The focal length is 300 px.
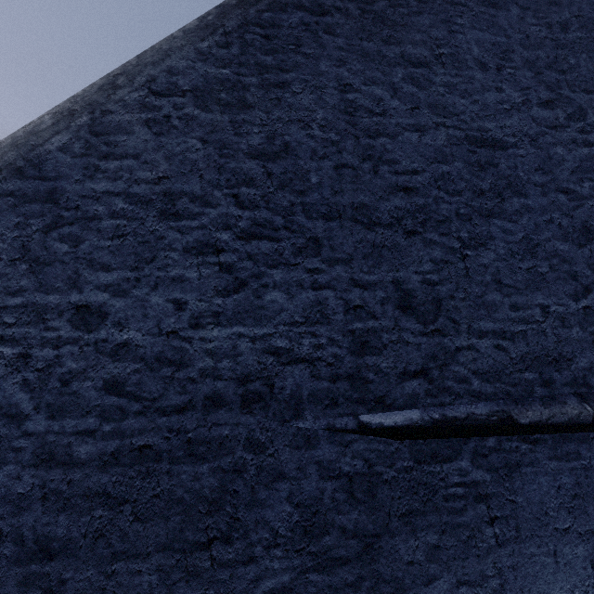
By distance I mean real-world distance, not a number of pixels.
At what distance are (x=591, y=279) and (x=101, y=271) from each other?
380cm

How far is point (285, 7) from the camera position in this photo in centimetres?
260

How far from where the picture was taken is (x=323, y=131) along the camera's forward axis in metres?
2.43

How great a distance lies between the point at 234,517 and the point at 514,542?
193 cm

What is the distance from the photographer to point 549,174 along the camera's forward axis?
8.50 ft

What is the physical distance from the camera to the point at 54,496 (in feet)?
5.92

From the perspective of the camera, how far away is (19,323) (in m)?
1.94

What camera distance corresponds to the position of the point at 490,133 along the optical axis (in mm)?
2602

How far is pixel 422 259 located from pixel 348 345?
0.91 meters

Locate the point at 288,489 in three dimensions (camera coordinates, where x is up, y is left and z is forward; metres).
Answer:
(-1.27, 0.06, 1.95)

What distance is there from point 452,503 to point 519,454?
0.62 meters

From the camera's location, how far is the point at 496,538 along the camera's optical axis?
2039mm

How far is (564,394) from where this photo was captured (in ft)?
7.41

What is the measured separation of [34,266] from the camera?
6.59 feet

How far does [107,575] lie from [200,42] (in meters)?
3.84

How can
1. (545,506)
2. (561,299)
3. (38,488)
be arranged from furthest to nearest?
1. (561,299)
2. (545,506)
3. (38,488)

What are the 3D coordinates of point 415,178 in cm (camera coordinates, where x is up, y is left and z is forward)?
(97, -97, 244)

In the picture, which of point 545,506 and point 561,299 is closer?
point 545,506

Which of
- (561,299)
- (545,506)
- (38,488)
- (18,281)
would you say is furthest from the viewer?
(561,299)

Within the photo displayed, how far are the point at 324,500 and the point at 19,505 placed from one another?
1.86 m

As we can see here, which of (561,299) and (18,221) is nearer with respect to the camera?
(18,221)

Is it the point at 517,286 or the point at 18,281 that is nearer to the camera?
the point at 18,281

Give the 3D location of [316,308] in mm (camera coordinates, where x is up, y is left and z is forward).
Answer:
(-84, -139, 2162)
